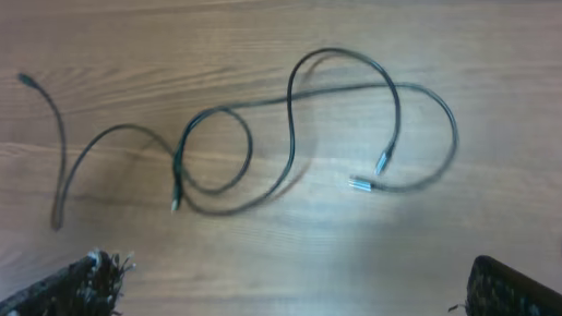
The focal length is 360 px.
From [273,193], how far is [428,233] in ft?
0.64

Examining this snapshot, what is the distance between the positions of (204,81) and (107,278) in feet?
1.44

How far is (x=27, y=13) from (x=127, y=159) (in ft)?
1.06

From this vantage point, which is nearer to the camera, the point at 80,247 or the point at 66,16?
the point at 80,247

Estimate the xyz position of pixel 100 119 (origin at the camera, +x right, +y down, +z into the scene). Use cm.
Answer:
(-26.9, -5.9, 54.0)

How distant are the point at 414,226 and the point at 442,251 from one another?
4.2 centimetres

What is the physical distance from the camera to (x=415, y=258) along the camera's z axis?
0.41 metres

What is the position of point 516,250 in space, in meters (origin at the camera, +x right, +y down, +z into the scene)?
(0.264, 0.103, 0.384)

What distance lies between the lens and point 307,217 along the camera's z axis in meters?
0.45

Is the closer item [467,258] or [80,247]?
[467,258]

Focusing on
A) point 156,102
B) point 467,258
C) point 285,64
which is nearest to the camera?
point 467,258

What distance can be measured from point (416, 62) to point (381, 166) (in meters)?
0.14

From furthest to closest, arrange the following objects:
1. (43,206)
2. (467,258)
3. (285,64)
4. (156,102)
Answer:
(43,206) > (156,102) > (285,64) > (467,258)

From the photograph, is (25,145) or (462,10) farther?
(25,145)

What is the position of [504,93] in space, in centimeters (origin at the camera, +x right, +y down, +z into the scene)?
(26.3, -7.6, 39.8)

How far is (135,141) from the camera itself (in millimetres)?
521

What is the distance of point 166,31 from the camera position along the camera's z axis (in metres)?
0.52

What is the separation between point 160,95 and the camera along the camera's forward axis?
517 mm

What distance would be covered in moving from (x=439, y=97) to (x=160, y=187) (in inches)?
15.26

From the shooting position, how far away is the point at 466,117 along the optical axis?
407 millimetres

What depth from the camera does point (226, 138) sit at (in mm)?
485

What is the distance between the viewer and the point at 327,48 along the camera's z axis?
0.46 meters

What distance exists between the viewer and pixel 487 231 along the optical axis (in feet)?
1.29
